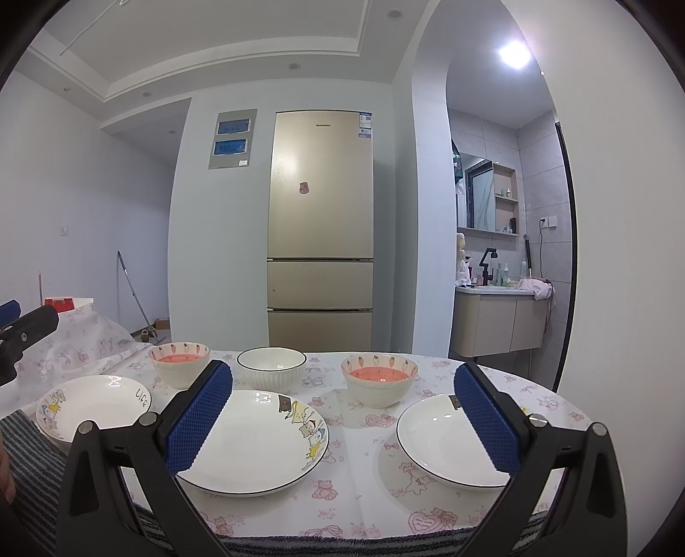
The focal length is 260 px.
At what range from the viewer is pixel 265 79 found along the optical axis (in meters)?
1.562

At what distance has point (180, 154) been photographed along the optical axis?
1575 mm

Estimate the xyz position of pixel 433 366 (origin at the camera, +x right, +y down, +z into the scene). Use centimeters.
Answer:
(20.2, 17.7, 53.0)

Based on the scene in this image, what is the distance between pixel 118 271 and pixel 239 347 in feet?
6.277

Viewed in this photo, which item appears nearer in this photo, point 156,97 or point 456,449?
point 456,449

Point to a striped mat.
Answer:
[299, 546]

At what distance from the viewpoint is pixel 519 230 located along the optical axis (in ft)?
5.929

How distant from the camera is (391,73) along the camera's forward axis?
4.984 ft

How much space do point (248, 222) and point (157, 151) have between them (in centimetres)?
228.4

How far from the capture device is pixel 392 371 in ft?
1.410

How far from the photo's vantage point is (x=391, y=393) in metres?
0.341

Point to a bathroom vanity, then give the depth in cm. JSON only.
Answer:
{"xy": [496, 321], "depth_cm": 140.6}

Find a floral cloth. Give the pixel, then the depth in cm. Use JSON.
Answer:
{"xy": [364, 501], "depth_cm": 18.1}

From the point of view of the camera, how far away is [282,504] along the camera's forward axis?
0.567ft

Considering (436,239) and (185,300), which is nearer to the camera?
(436,239)

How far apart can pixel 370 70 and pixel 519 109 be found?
4.257ft

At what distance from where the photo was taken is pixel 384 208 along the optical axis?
5.772 feet

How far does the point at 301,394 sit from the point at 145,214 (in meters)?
3.456

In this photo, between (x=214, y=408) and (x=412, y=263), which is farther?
(x=412, y=263)

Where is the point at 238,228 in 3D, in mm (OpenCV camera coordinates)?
(-710, -398, 1678)
